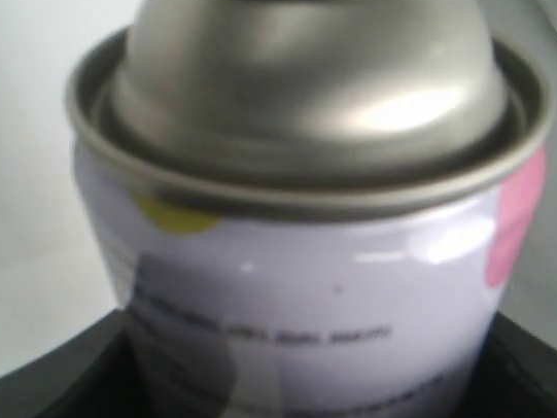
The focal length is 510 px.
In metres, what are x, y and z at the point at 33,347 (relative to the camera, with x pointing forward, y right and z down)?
(0.189, -0.088, 0.050)

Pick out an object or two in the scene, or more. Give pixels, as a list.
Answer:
- spray can (309, 286)

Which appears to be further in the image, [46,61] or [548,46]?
[548,46]

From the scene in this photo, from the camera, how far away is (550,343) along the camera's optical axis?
737 millimetres

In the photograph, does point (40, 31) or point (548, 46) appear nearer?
point (40, 31)

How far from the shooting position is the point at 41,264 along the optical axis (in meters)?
0.192

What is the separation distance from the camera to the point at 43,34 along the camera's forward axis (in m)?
0.195

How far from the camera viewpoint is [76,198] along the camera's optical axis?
0.660 feet

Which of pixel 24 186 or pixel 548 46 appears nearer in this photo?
pixel 24 186

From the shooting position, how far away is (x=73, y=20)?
20.3cm

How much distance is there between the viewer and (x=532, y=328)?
0.749m

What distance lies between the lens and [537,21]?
24.55 inches

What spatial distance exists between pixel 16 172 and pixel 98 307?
0.197 ft

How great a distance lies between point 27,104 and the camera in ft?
0.622

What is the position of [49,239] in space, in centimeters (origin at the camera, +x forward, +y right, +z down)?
(19.4, -8.5, 1.1)

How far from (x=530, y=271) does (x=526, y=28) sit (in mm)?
336

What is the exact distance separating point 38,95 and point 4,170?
31mm

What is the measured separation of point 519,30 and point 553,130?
135 mm
